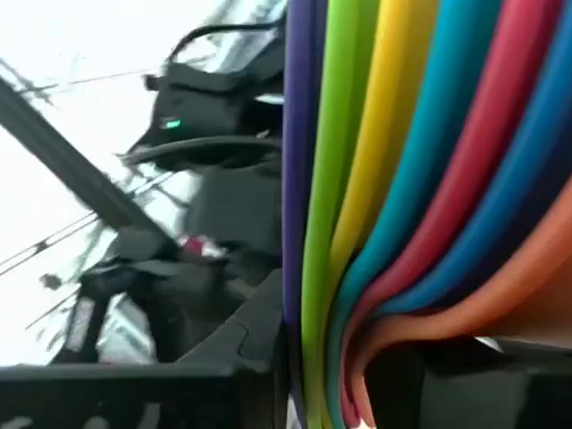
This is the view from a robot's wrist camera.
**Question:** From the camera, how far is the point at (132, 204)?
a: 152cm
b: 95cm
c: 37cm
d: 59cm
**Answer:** c

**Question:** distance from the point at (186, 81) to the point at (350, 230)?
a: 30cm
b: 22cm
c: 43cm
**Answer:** b

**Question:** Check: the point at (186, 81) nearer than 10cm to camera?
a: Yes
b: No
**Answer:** b

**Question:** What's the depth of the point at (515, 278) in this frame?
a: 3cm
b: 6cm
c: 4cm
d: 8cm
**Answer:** b

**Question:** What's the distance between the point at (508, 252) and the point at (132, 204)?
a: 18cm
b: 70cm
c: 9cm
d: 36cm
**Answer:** d

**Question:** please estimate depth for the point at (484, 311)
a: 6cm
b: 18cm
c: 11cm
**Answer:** a

